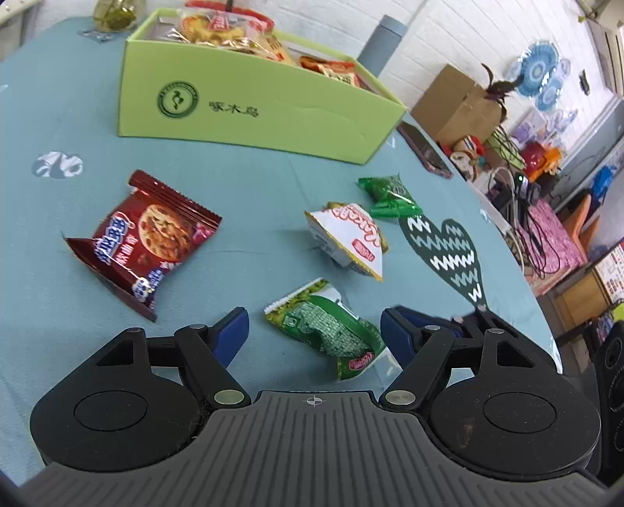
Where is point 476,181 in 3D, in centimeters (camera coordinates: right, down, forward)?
(46.1, -18.3, 74.8)

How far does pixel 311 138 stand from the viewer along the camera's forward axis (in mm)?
283

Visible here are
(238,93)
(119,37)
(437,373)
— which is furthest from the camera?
(119,37)

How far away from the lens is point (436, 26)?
2.086ft

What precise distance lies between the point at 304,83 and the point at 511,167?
39.74 inches

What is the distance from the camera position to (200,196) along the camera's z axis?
8.11 inches

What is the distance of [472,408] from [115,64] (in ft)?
1.532

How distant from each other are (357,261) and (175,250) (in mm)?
115

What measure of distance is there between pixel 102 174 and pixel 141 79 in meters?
0.079

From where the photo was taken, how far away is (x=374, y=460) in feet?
0.141

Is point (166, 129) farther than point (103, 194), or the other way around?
point (166, 129)

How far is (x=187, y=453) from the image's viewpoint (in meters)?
0.042

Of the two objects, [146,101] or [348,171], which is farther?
[348,171]

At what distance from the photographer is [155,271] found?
0.133 m

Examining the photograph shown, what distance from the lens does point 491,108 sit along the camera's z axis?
75.3 centimetres

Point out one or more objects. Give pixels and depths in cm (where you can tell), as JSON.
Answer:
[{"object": "teal tablecloth", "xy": [59, 273]}, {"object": "green box", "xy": [250, 105], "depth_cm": 22.8}]

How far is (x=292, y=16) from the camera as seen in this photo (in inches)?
21.49

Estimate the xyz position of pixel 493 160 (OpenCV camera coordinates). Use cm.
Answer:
(58.9, -28.2, 82.7)
